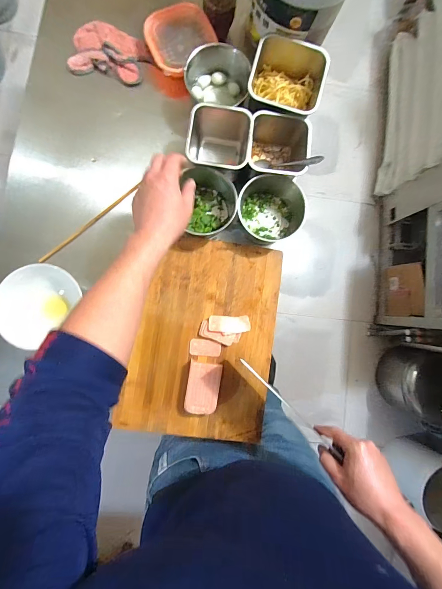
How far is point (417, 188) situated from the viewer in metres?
1.298

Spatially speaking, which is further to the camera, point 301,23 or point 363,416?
point 363,416

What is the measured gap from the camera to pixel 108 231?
62.3 cm

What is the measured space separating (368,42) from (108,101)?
5.109ft

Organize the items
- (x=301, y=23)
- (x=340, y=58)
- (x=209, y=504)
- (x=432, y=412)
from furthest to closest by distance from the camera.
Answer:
(x=340, y=58)
(x=432, y=412)
(x=301, y=23)
(x=209, y=504)

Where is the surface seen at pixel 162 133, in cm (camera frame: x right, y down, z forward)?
(-12.8, -35.6, 65.8)

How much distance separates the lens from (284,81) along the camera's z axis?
621mm

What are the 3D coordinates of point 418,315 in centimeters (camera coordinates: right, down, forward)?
(82.2, 8.7, 124.3)

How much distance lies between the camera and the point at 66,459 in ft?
0.842

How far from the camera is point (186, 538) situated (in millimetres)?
297

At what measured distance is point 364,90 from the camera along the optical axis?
5.000ft

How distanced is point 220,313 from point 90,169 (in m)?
0.410

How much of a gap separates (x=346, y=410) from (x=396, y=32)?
75.98 inches

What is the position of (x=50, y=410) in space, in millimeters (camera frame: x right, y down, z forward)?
(-159, 109, 279)

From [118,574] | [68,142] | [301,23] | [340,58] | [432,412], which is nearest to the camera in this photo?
[118,574]

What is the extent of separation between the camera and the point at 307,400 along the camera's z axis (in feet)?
4.745

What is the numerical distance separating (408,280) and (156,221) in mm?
1283

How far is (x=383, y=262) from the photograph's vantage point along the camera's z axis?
1538 millimetres

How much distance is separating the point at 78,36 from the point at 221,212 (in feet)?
1.556

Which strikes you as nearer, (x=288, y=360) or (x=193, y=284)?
(x=193, y=284)

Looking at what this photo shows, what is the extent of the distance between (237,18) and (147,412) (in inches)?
34.43

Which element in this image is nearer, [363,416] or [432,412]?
[432,412]

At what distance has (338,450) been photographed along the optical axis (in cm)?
46.6
